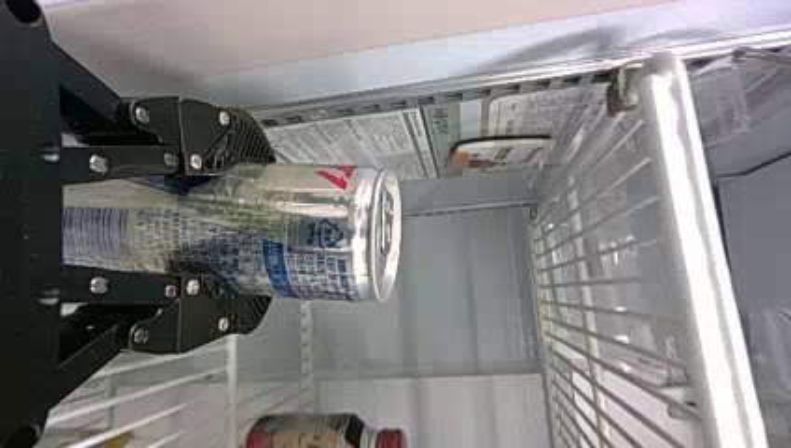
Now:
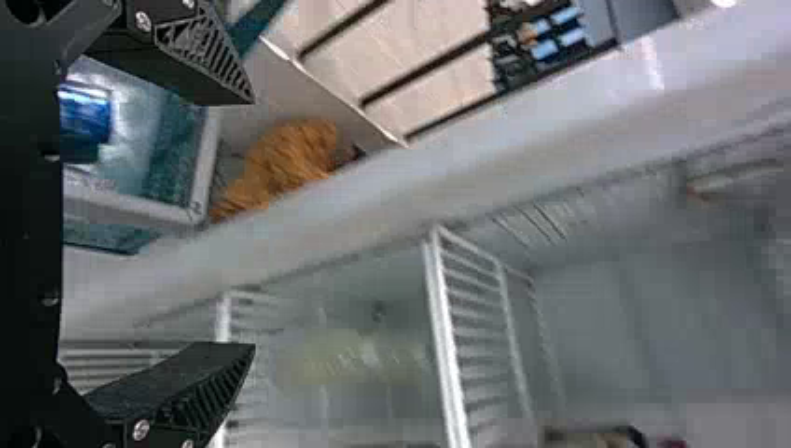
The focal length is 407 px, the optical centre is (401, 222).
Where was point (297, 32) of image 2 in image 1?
out of view
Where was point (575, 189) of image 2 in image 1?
[293, 121]
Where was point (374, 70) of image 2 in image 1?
out of view
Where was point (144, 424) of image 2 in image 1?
on the gripper
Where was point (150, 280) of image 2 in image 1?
out of view
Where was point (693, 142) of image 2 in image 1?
[443, 80]
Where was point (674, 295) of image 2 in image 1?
[443, 268]
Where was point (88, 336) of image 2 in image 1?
out of view
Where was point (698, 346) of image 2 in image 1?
[453, 321]
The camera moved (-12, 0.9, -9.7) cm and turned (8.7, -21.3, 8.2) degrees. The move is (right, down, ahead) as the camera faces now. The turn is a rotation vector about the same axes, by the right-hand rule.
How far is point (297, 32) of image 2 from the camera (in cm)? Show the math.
Match in image 1: out of view, so can't triangulate
Depth by eye ≈ 122.3 cm
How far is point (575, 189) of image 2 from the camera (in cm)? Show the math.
Match in image 1: (293, 121)
Lens distortion: small
Corrected for the turn = (293, 121) rotated by (-8.7, 21.3, -8.2) degrees = (439, 192)
Parallax in x = 439 − 575 = -136 px
Pixels from centre = 439 − 401 = 38 px
Depth = (focal length × move right − pixels from centre × move ahead) / parallax = (407 × (-12) − 38 × (-9.7)) / (-136) = (-4884 − (-368.6)) / (-136) = -4515.4 / (-136) = 33.2 cm
